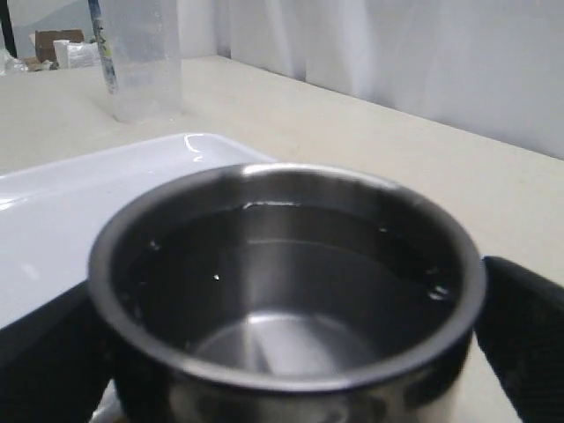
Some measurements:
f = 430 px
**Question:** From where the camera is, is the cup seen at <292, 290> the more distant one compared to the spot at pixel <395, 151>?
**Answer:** No

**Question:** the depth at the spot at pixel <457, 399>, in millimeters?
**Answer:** Approximately 148 mm.

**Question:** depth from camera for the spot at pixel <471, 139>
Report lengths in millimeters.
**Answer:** Depth: 383 mm.

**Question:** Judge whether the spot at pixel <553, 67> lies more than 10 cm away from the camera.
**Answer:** Yes

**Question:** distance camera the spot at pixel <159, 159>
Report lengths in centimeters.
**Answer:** I'd estimate 31.5 cm.

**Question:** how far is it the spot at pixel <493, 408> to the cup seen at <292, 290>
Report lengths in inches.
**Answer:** Estimated: 3.2 in.

